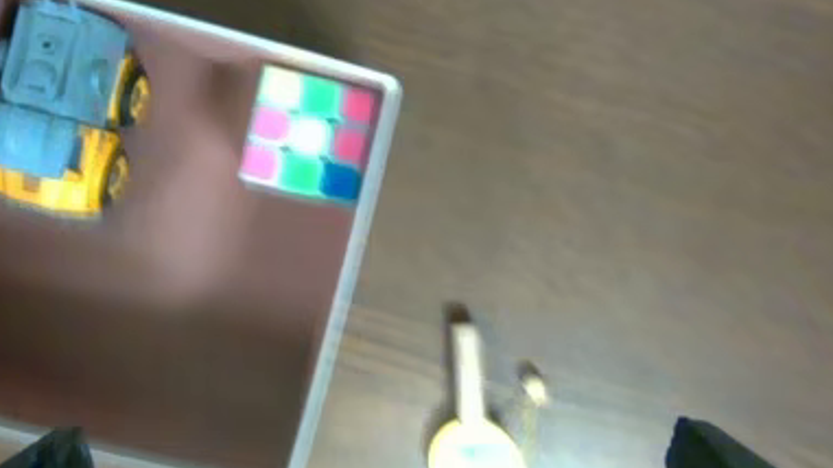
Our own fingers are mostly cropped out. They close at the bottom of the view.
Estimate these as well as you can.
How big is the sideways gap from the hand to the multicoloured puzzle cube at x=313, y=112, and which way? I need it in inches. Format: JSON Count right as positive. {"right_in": -1.0}
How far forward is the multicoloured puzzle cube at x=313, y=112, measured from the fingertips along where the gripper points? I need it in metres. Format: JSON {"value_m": 0.258}
